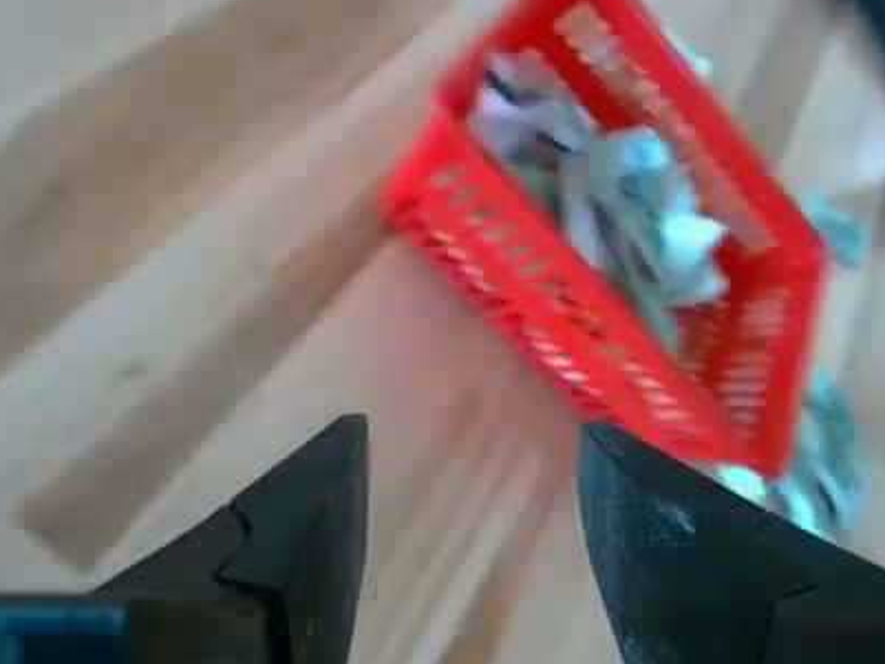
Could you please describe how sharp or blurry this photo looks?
The photo is rather blurry, especially away from the gripper.

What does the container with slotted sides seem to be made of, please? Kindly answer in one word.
Plastic

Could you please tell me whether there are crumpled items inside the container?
Yes, there are.

Report fingertip-to-bin near x=528, y=303 range.
11.2 centimetres

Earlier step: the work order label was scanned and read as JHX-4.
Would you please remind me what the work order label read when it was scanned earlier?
It read JHX-4.

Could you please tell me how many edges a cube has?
Twelve edges.

